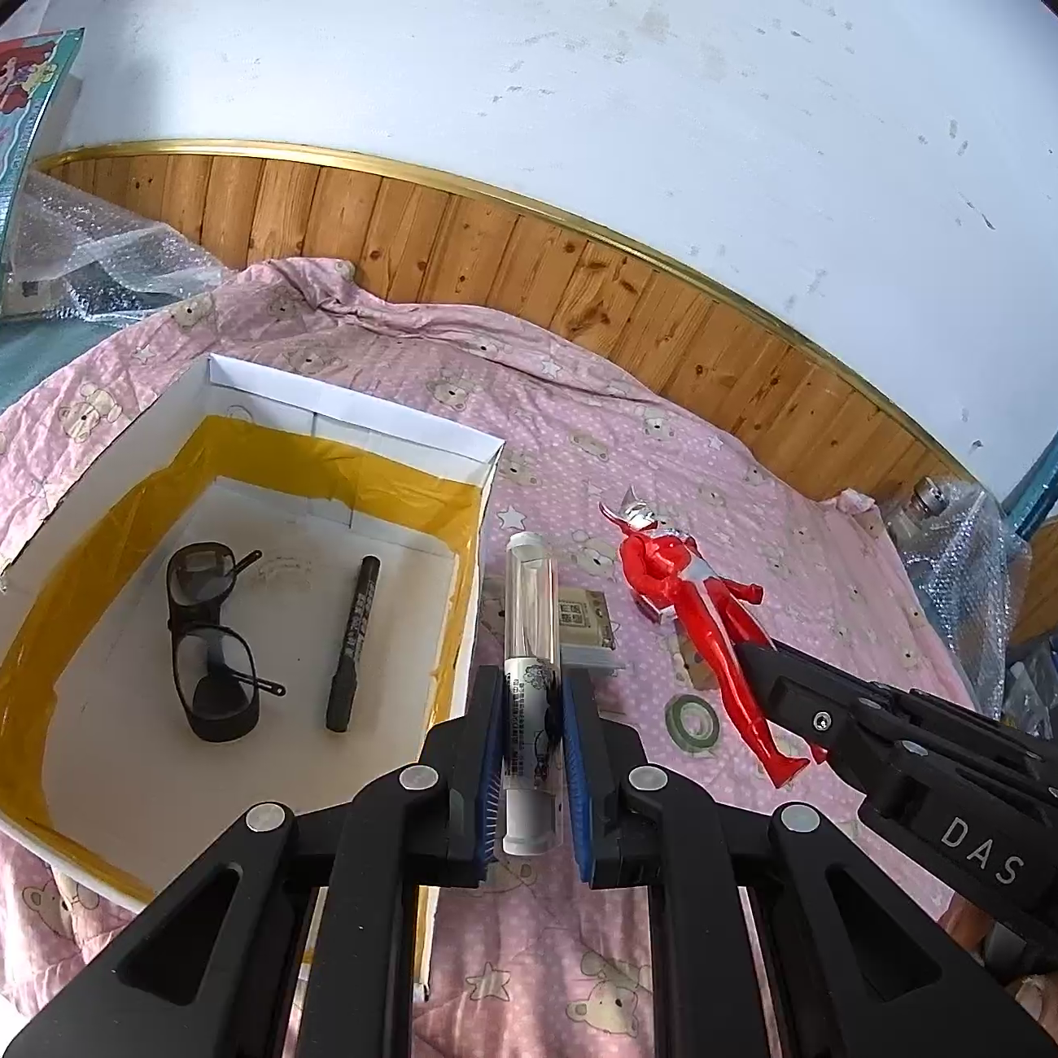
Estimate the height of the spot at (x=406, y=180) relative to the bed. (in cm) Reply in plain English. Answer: Measured up from the bed, the spot at (x=406, y=180) is at 19.6 centimetres.
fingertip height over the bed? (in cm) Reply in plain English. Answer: The fingertips are 18.4 centimetres off the bed.
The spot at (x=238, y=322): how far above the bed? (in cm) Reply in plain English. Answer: The spot at (x=238, y=322) is 1.6 centimetres above the bed.
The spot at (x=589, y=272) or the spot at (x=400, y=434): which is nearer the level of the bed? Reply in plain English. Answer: Of the spot at (x=589, y=272) and the spot at (x=400, y=434), the spot at (x=400, y=434) is lower.
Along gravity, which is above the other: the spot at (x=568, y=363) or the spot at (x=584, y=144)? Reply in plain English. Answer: The one that's higher is the spot at (x=584, y=144).
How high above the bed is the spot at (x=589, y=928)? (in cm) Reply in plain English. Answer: Relative to the bed, the height of the spot at (x=589, y=928) is 0.0 centimetres.
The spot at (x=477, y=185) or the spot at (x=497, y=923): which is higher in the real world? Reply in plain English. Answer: The one that's higher is the spot at (x=477, y=185).
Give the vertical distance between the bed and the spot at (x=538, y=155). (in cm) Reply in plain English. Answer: Relative to the bed, the height of the spot at (x=538, y=155) is 27.9 centimetres.
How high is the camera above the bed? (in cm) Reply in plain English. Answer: The lens's height over the bed is 29.6 centimetres.
